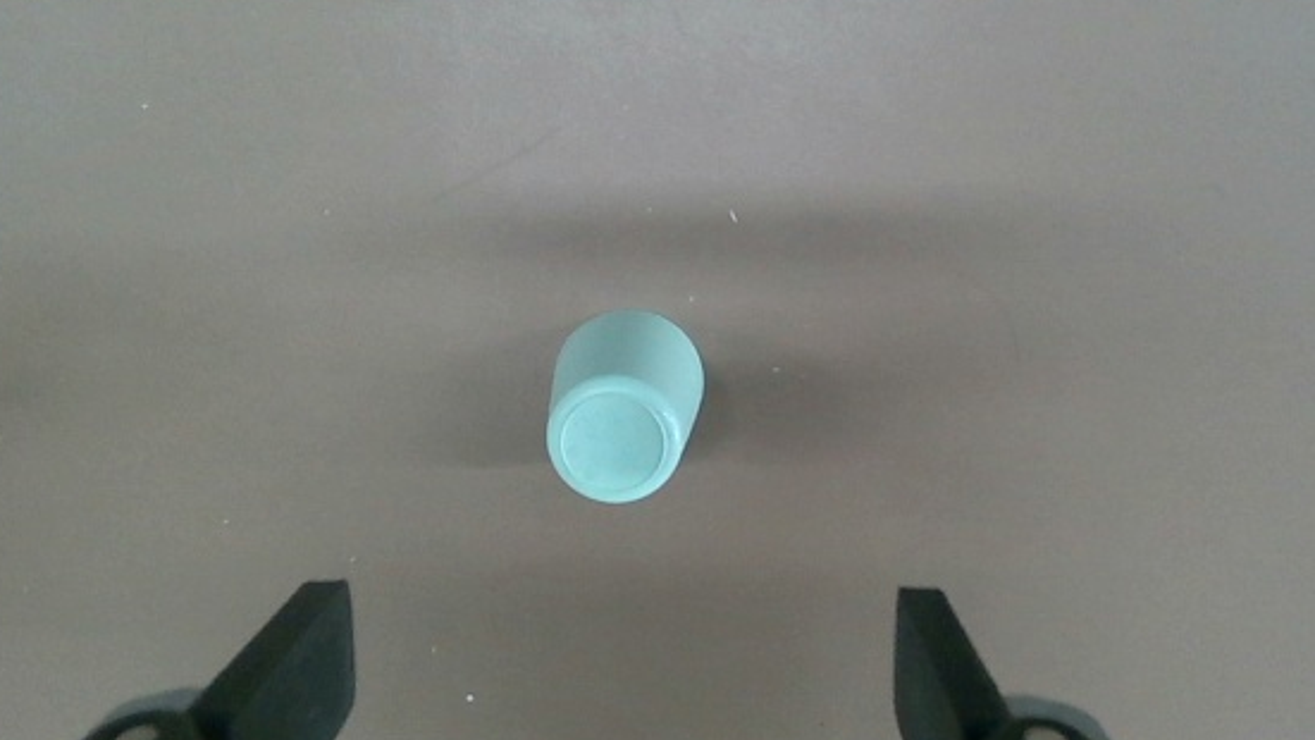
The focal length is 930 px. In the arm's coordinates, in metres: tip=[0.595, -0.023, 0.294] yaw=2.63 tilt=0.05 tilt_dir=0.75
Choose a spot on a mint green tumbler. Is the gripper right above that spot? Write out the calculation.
Mint green tumbler: at (628, 383)
Spot straight below the gripper: (676, 298)
Offset right in the image ≈ -0.018 m
Offset up in the image ≈ -0.021 m
Image right, in the arm's axes = (cos(yaw), sin(yaw)) = (cos(2.63), sin(2.63)) = (-0.872, 0.490)
Image up, in the arm's axes = (-sin(yaw), cos(yaw)) = (-0.490, -0.872)
Move = offset right · image right + offset up · image up = -0.018 · (-0.872, 0.490) + (-0.021) · (-0.490, -0.872) = (0.026, 0.009) m
Goal = tip + move = (0.595, -0.023) + (0.026, 0.009) = (0.621, -0.014) m
Distance to move = √(0.026² + 0.009²) = 0.028 m
Lined up (within 0.02 m)? 0.028 ≥ 0.02, so no
